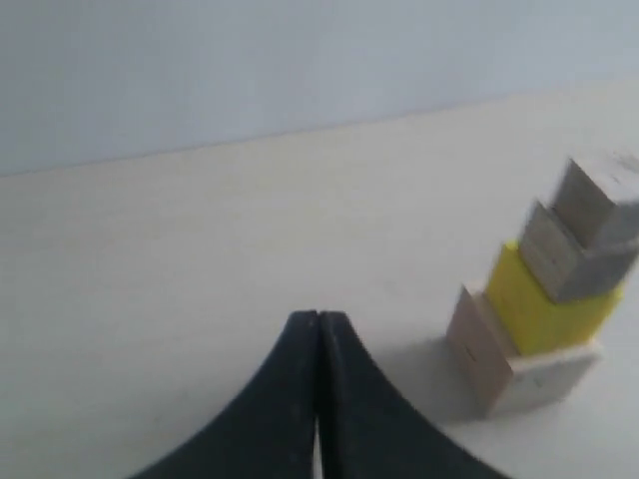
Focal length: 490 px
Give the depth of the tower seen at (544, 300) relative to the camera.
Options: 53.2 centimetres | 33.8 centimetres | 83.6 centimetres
33.8 centimetres
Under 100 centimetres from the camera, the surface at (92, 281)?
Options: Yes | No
Yes
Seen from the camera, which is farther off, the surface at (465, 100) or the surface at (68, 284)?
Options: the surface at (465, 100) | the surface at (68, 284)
the surface at (465, 100)
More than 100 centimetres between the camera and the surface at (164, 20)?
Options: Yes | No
No
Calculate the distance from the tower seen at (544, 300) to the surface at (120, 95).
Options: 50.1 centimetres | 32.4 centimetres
50.1 centimetres
